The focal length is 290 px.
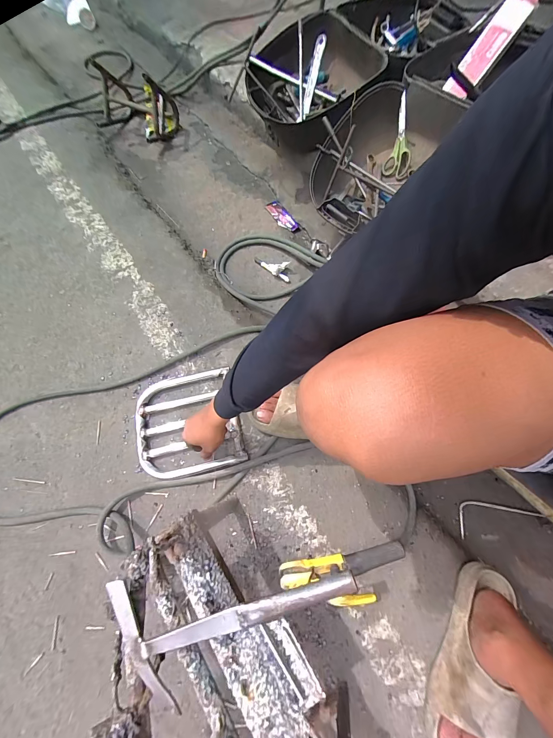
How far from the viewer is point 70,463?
0.689 m

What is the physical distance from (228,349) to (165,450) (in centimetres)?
29.9

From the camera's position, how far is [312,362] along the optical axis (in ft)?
1.252

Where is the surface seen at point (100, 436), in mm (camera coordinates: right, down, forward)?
(-430, 164, 706)

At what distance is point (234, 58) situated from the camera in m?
1.093

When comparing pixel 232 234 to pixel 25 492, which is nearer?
pixel 25 492

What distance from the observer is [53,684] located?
1.776 ft

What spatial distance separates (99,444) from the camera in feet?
2.299

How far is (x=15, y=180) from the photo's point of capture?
3.456 feet

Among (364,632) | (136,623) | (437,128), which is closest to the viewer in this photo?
(136,623)

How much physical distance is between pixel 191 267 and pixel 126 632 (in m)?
0.851

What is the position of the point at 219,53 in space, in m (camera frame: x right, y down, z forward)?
(-0.222, -1.216, 1.115)

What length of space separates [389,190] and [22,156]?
1.344 meters

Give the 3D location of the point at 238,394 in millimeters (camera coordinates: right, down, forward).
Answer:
(-59, 39, 443)

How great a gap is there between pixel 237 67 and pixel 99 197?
2.271 ft

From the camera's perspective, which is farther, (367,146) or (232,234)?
(232,234)

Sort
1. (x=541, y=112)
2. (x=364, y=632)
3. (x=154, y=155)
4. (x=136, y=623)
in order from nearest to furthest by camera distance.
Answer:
1. (x=541, y=112)
2. (x=136, y=623)
3. (x=364, y=632)
4. (x=154, y=155)

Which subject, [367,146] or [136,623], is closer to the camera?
[136,623]

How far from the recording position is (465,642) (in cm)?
50.5

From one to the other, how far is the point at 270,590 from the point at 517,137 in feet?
2.359

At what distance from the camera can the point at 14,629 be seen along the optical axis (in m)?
0.576

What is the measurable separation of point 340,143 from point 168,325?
0.683 meters

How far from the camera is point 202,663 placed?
1.168 feet
